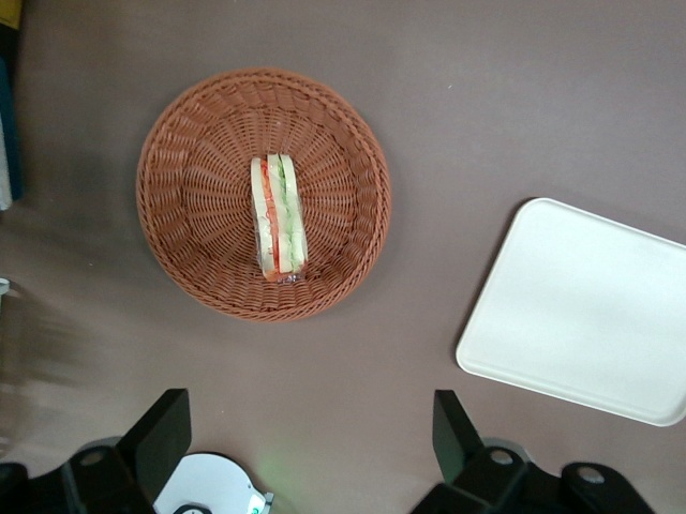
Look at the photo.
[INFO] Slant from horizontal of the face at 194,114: 58 deg
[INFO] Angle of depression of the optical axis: 75 deg
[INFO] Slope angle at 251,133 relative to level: 1 deg
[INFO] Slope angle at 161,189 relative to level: 58 deg
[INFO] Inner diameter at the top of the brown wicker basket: 276 mm
